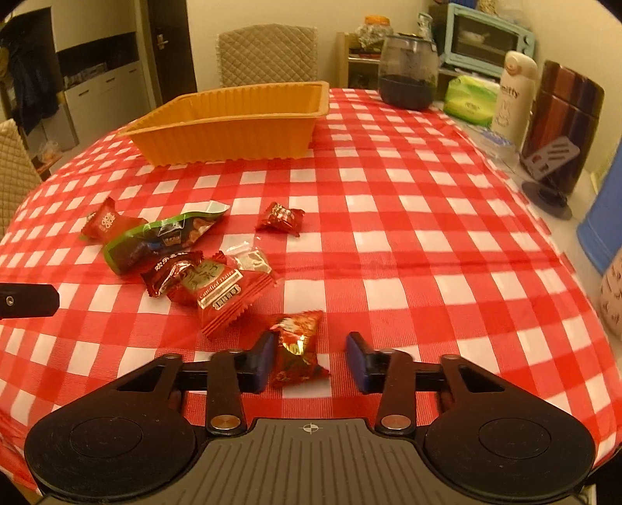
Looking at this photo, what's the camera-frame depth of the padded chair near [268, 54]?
From the viewpoint of this photo, the padded chair near [268, 54] is 973 millimeters away.
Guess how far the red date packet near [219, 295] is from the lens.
The distance from the camera to the red date packet near [219, 295] is 159 millimeters.
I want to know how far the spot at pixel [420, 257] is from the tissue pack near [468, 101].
From the spot at pixel [420, 257] to the tissue pack near [468, 101] it is 498 millimeters.
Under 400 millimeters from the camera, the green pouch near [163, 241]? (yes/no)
Yes.
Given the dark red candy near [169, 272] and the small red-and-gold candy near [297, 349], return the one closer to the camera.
Checking the dark red candy near [169, 272] against the small red-and-gold candy near [297, 349], the one with less depth is the small red-and-gold candy.
